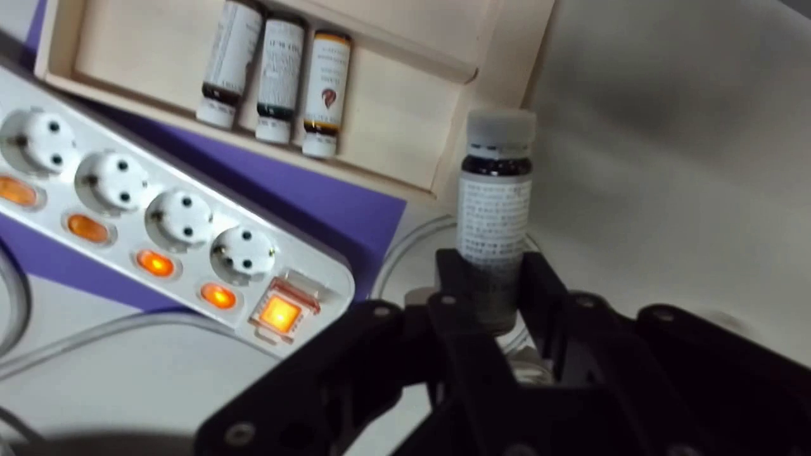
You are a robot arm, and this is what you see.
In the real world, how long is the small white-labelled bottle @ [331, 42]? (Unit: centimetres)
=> Looks like 7.9 centimetres.
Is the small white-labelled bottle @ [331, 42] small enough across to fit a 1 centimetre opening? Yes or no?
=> no
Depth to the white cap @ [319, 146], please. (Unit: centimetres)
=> About 30.4 centimetres.
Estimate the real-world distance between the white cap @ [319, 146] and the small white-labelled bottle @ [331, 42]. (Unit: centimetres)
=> About 6.5 centimetres.
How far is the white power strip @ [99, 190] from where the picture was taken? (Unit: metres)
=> The camera is 0.285 metres from the white power strip @ [99, 190].
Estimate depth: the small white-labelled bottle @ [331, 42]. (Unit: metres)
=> It's roughly 0.292 metres from the lens.
